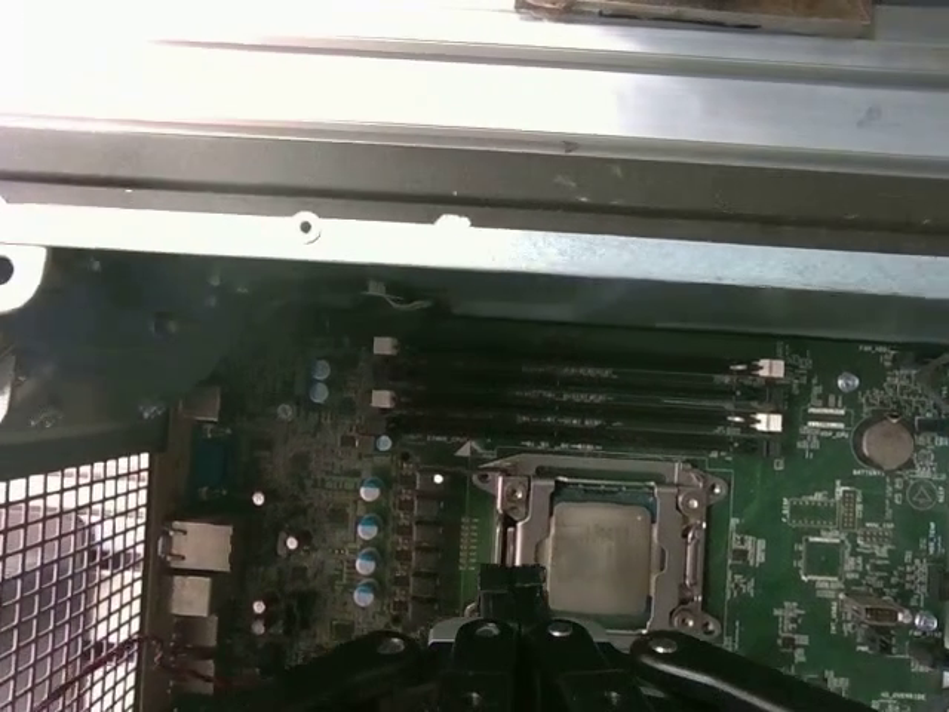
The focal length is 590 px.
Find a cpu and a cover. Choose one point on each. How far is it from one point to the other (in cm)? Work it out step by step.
Cpu: at (598, 542), depth ≈ 22.9 cm
Cover: at (685, 549), depth ≈ 23.1 cm
Difference across the image ≈ 3.5 cm
Depth difference = 23.1 - 22.9 = 0.2 cm
Straight-line distance = √(difference across the image² + depth difference²) = √(3.5² + 0.2²) = 3.5 cm
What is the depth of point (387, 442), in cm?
23.0
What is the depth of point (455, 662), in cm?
10.2
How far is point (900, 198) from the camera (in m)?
0.090
